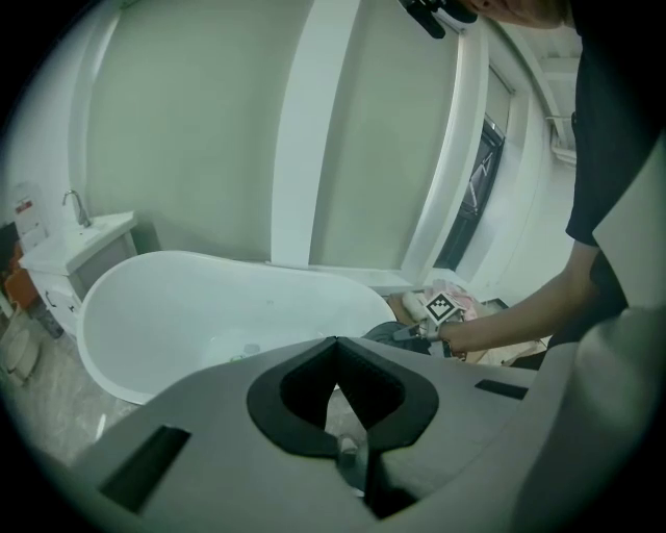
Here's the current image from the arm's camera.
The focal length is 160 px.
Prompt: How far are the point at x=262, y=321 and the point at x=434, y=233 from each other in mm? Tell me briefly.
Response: About 1339 millimetres.

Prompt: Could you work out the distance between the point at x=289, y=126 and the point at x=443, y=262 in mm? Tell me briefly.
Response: Best guess: 2132 millimetres.

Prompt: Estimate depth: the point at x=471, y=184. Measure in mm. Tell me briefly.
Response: About 1303 millimetres from the camera.

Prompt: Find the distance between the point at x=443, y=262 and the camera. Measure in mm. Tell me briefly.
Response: Around 1795 millimetres.

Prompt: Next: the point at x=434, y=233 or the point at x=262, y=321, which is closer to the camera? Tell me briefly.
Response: Going with the point at x=262, y=321.

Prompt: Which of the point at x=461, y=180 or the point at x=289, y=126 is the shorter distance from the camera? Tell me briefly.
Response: The point at x=289, y=126, I think.

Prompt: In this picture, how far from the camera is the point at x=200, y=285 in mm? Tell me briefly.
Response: 698 millimetres, roughly.

